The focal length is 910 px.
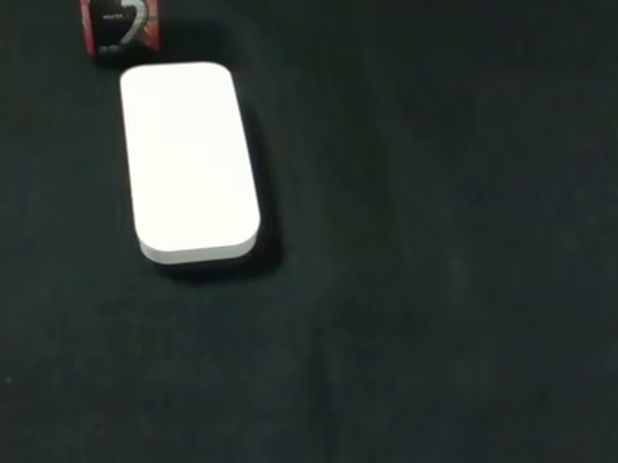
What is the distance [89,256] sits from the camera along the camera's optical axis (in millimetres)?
459

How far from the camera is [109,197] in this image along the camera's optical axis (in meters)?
0.48

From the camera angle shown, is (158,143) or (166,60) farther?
(166,60)

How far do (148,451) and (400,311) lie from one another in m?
0.14

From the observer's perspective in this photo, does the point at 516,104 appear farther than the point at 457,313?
Yes

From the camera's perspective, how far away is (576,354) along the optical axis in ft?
1.49

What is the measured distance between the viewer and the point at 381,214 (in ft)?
1.63

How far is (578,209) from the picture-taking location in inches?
20.15

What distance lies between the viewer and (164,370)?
1.390ft

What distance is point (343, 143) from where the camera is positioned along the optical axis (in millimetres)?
525

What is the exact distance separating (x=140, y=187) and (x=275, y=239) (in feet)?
0.24

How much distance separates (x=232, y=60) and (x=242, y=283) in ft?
0.54

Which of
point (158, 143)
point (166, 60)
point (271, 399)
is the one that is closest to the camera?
point (271, 399)

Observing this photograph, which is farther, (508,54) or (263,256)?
(508,54)

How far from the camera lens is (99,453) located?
396 mm

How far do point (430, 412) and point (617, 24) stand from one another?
0.33 metres

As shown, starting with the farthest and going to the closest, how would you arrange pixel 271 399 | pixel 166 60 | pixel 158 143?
pixel 166 60 → pixel 158 143 → pixel 271 399

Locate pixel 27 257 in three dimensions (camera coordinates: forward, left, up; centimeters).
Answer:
(45.5, 13.9, -1.3)

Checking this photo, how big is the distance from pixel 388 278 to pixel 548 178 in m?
0.12

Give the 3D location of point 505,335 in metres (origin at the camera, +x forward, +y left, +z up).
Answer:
(0.455, -0.098, -0.052)

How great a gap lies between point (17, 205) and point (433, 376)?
0.751ft

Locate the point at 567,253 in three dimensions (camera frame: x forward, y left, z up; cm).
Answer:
(49.2, -13.8, -1.2)

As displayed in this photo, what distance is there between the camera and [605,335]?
0.46 m
